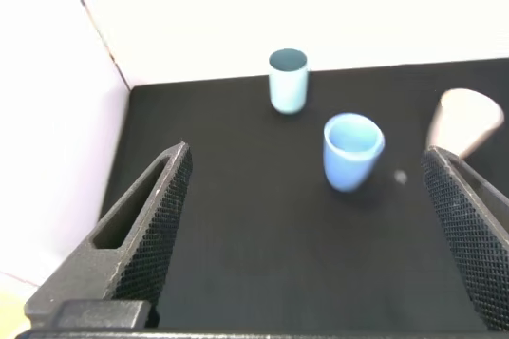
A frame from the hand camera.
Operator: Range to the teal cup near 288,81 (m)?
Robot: 0.508 metres.
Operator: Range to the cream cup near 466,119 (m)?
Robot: 0.427 metres.
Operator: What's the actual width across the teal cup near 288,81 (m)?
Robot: 0.067 metres.
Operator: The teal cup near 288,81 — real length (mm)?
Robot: 115 millimetres.
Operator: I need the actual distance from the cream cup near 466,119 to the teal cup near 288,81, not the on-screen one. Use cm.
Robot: 27.2 centimetres.
